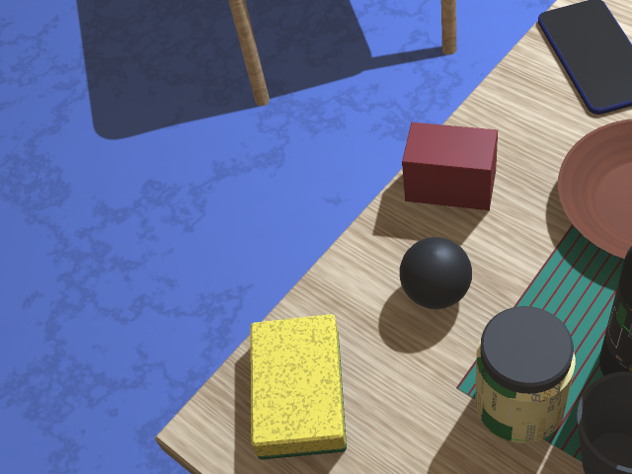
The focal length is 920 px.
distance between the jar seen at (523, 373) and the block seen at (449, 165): 229mm
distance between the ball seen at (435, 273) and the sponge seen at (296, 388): 144mm
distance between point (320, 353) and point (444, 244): 134mm
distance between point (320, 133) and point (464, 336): 1000mm
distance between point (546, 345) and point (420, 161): 226mm
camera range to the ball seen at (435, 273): 733mm
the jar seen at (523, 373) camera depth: 625mm
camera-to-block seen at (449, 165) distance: 791mm
